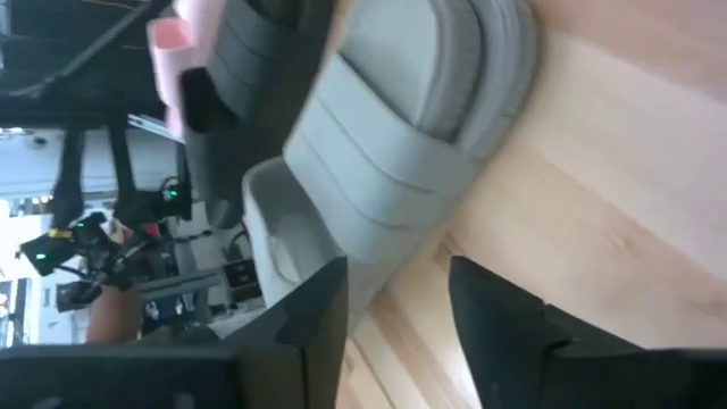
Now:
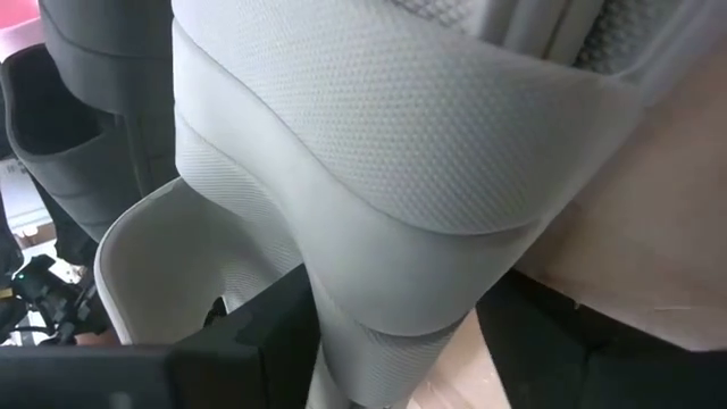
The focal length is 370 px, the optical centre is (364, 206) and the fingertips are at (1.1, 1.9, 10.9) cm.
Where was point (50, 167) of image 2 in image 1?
[198, 139]
